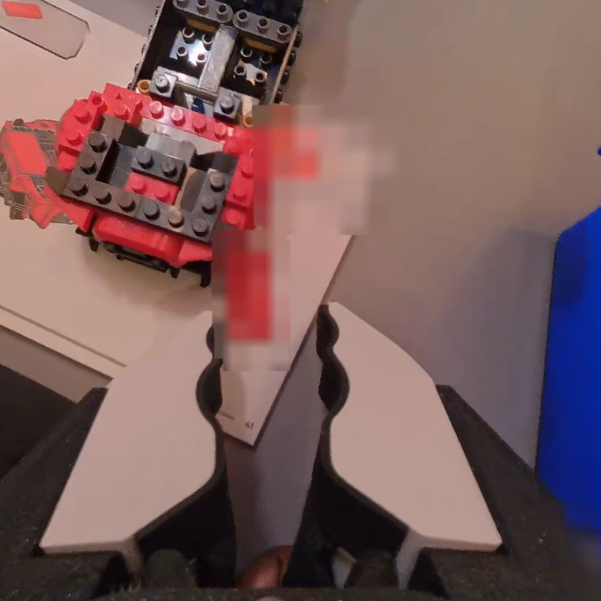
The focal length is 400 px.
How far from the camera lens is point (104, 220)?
0.131m

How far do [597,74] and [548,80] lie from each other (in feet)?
0.072

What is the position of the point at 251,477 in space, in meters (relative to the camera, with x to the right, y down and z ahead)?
(-0.019, 0.067, 0.143)

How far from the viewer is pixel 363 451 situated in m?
0.075

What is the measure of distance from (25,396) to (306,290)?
10.6 centimetres

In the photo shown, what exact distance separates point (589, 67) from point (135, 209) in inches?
7.81

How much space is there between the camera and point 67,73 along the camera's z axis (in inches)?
6.58

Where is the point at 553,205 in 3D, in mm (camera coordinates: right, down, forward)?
(103, -36, 179)

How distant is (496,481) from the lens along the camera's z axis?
0.070m

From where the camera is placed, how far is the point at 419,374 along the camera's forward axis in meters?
0.097

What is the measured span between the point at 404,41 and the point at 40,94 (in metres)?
0.150

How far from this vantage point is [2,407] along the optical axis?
0.124 metres

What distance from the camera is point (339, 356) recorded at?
0.334 ft

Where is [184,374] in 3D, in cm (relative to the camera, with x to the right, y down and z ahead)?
(-2.8, 1.9, 9.4)

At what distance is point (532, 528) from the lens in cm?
6.2

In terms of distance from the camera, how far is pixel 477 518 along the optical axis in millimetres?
63
